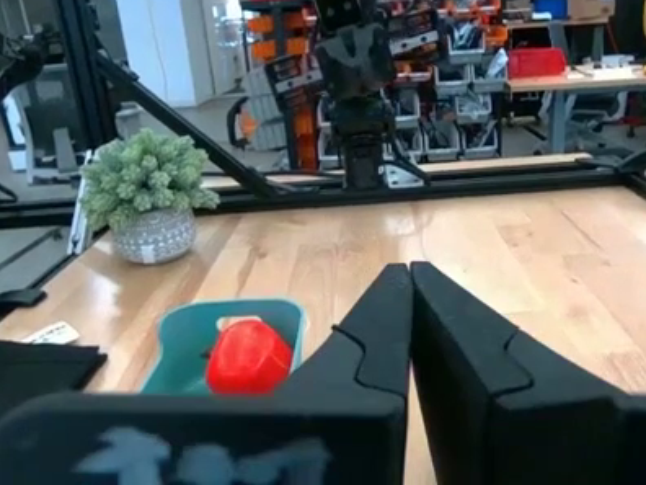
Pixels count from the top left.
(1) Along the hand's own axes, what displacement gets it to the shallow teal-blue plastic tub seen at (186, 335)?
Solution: The fingertips need to go 13.2 cm to the left, 17.3 cm down and 22.3 cm forward.
